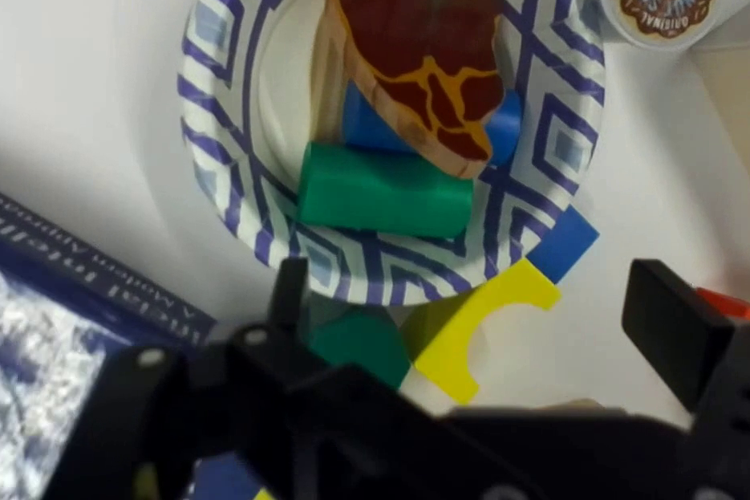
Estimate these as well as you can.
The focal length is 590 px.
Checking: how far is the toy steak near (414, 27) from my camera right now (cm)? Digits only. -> 20.8
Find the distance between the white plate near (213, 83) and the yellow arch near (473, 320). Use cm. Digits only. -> 13.4
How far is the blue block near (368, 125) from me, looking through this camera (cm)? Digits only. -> 21.4
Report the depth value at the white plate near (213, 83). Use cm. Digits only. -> 19.8
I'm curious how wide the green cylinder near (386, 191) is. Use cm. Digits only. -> 3.1
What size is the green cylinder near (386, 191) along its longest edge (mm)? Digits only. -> 65
